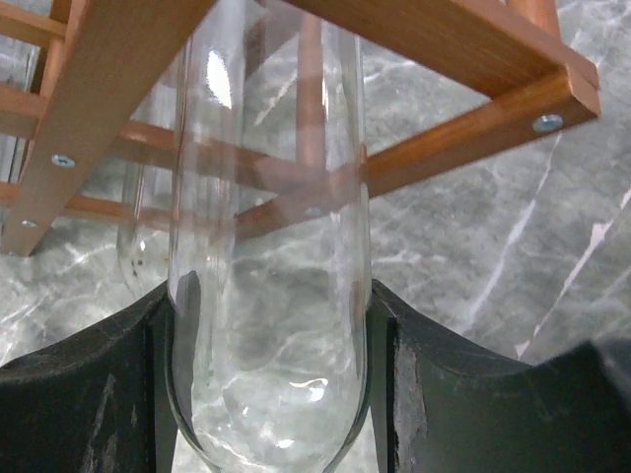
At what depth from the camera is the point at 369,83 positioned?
0.307m

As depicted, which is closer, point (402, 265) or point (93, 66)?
point (93, 66)

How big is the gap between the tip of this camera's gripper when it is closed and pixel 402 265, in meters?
0.141

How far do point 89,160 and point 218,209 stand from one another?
72 millimetres

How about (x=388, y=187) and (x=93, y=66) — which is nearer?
(x=93, y=66)

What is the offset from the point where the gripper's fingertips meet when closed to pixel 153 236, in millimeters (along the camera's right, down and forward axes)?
(-65, -18, 51)

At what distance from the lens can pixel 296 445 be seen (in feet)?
0.364

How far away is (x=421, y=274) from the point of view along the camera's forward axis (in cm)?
27.0

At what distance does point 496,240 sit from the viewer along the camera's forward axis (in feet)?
0.879

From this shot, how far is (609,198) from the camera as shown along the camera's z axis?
26.4 cm

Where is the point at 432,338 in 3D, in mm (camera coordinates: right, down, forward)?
(24, 21, 91)

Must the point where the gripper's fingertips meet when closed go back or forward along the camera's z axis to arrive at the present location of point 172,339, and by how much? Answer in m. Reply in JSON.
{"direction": "back", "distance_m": 0.039}

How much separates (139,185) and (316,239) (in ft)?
0.443

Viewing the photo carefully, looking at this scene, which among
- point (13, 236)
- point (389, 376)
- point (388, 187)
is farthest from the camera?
point (13, 236)

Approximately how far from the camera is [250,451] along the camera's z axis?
10.9 cm

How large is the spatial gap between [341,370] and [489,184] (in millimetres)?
204

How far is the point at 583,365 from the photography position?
37mm

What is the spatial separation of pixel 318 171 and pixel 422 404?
2.35 inches

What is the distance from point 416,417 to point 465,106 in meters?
0.261

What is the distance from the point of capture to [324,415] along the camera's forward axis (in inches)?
4.41

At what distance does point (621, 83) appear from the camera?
0.281 m

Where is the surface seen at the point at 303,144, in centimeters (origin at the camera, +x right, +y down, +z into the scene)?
(-0.3, -2.3, 10.6)

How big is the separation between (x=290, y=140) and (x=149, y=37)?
3.8 cm

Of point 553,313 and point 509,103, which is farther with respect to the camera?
point 553,313

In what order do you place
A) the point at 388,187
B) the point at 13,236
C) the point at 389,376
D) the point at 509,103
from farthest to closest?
1. the point at 13,236
2. the point at 388,187
3. the point at 509,103
4. the point at 389,376

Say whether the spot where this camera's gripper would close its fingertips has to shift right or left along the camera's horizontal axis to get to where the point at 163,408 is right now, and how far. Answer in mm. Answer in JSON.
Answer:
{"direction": "left", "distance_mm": 25}

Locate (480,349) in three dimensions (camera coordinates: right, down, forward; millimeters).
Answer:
(32, 22, 86)
